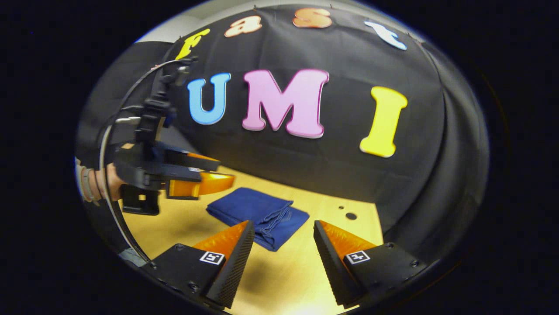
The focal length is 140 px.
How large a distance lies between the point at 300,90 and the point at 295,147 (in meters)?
0.273

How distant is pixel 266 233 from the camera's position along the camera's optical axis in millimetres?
366

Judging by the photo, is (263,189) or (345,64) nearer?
(345,64)

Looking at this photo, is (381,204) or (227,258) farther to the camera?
(381,204)

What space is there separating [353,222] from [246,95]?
0.766 meters

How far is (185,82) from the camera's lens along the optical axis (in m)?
0.590

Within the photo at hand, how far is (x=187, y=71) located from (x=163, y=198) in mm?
849

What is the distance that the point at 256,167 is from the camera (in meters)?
0.735

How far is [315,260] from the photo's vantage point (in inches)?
11.82

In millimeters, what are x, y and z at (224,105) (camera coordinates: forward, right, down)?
(601, -273, -308)

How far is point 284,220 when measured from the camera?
46.3 centimetres

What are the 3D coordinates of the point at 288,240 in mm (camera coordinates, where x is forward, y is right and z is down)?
(382, 28, 289)

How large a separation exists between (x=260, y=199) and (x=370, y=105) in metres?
0.636

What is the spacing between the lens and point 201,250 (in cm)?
6.9

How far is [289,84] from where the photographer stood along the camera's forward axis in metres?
0.475

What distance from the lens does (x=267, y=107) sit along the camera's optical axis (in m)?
0.542

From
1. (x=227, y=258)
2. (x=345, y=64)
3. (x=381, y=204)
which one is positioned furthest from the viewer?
(x=381, y=204)

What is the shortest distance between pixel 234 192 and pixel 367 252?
2.047 ft

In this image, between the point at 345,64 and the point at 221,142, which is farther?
the point at 221,142

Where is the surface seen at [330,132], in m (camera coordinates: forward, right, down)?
(0.525, 0.202, -0.129)

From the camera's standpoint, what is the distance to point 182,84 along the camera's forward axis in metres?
0.601

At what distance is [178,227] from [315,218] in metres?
0.526

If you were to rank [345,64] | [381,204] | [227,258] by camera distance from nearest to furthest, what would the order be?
[227,258] → [345,64] → [381,204]
